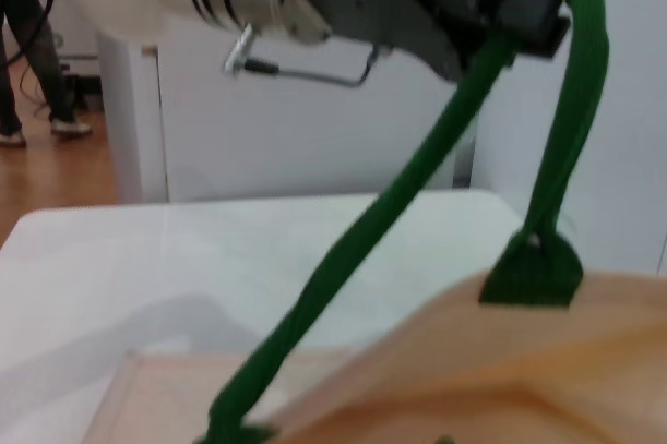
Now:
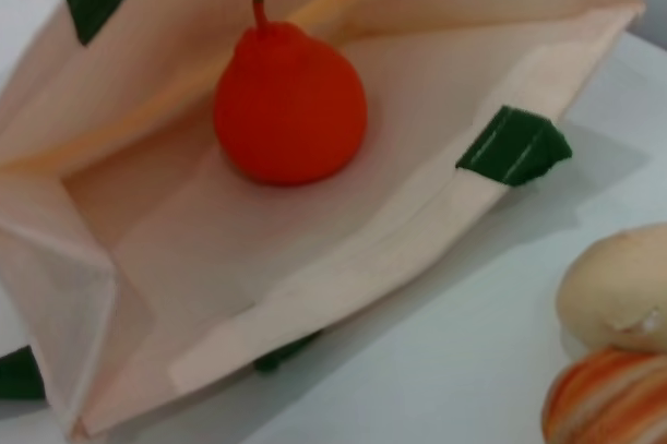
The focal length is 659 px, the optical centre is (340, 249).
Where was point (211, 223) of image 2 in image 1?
out of view
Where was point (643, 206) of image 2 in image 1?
out of view
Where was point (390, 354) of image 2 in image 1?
out of view
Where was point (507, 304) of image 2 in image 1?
out of view
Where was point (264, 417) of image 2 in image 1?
out of view
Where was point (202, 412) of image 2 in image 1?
out of view
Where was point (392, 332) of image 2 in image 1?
out of view
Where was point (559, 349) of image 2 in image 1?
out of view
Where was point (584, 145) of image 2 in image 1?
out of view
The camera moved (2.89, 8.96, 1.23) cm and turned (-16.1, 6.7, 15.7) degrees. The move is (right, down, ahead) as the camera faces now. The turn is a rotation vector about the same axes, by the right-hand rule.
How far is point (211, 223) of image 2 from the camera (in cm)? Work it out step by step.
Match in image 1: out of view, so can't triangulate
Depth ≈ 34.9 cm
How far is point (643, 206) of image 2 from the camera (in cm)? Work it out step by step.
Match in image 1: out of view, so can't triangulate
Depth ≈ 32.5 cm
